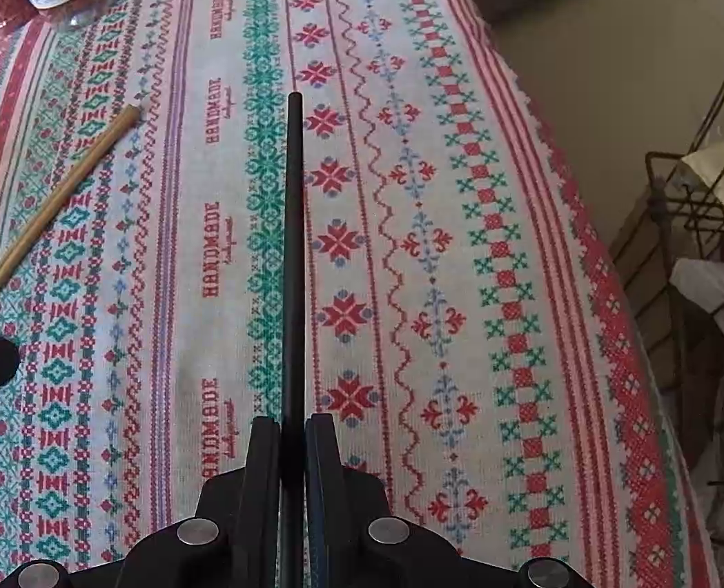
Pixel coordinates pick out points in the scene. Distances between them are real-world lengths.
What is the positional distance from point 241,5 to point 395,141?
0.13 m

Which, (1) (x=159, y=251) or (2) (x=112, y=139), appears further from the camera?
(2) (x=112, y=139)

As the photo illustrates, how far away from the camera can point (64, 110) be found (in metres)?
0.23

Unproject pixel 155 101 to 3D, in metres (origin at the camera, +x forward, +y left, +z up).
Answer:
(0.223, 0.100, 0.096)

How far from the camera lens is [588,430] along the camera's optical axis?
0.15 m

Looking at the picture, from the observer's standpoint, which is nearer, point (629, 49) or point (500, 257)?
point (500, 257)

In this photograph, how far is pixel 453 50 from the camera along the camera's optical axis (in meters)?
0.21

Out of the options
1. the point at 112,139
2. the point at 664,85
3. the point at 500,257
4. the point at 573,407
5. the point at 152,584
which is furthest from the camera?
the point at 664,85

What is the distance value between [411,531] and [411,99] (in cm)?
17.9

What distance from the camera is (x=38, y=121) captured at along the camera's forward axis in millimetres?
228

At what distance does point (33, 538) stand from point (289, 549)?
0.404 ft

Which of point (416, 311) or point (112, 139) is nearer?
point (416, 311)

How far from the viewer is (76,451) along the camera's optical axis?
165mm

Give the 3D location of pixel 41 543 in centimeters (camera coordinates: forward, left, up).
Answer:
(15.1, 12.3, -10.0)

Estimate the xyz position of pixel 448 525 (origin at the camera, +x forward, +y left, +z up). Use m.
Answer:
(0.147, -0.029, -0.073)

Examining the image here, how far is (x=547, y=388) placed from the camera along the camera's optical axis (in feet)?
0.52

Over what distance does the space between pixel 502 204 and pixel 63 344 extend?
0.605 feet

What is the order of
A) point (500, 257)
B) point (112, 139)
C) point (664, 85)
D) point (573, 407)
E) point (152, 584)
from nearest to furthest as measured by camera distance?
point (152, 584) → point (573, 407) → point (500, 257) → point (112, 139) → point (664, 85)

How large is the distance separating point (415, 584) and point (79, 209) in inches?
8.33

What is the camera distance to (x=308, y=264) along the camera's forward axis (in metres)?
0.18

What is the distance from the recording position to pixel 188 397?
0.17 m

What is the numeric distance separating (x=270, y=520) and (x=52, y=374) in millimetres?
143

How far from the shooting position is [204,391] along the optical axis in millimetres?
171
